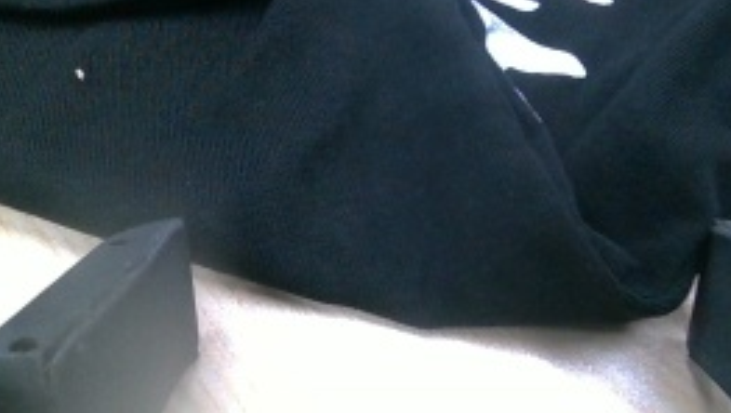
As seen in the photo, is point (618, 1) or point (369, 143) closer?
point (369, 143)

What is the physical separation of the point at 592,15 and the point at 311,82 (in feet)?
0.223

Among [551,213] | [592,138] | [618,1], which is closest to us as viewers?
[551,213]

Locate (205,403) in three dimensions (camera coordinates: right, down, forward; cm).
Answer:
(-2.6, 3.2, 9.8)

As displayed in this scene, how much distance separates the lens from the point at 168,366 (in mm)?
84

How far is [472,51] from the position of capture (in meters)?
0.097

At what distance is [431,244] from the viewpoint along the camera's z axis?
9.0 cm

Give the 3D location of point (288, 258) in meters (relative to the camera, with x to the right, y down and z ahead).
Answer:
(-0.012, 0.008, 0.092)

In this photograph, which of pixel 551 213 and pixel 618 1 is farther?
pixel 618 1

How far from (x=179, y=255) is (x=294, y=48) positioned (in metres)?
0.039

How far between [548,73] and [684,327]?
56mm

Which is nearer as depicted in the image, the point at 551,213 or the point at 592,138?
the point at 551,213

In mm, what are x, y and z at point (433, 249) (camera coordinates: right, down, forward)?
(10, 6, 90)

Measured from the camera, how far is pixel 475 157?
0.298 feet

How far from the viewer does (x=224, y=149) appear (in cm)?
9.7

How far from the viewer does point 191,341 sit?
0.321 feet

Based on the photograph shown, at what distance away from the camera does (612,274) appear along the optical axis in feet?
0.277

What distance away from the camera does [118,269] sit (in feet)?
0.250

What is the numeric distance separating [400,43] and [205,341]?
60mm

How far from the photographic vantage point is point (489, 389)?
0.097 meters

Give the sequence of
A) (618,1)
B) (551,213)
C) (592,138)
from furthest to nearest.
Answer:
(618,1), (592,138), (551,213)

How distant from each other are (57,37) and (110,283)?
0.058 meters
